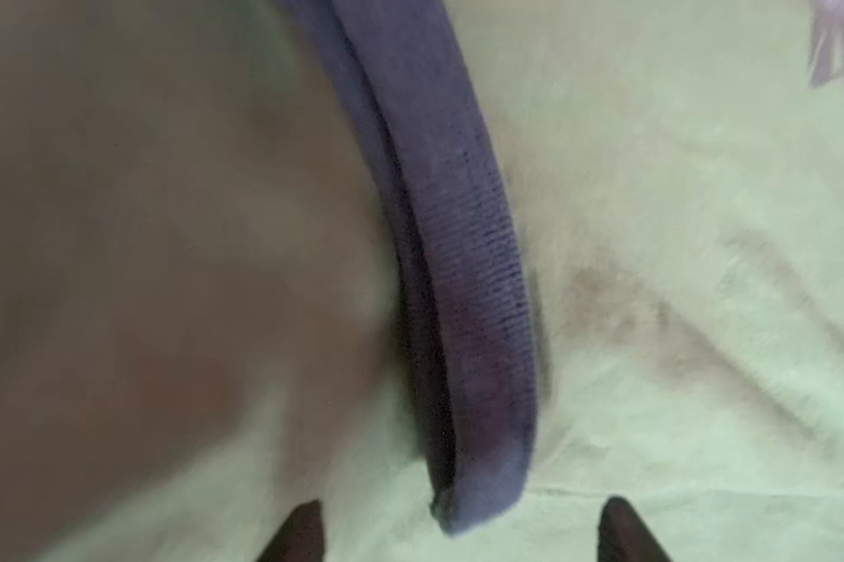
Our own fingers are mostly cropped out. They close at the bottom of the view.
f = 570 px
Find the left/right offset of the cloth at pixel x=21, y=254 relative to the tips of the gripper. [inches] Tell me briefly.

From here, 3 inches to the left.

How far does the cloth at pixel x=21, y=254 lie from the point of view of this shot? [inches] Tell me briefly.

Depth: 4 inches.

Self-check: in my camera frame, up or down to aim at the cloth at pixel x=21, y=254? Tell me briefly.

Head up to aim at the cloth at pixel x=21, y=254.

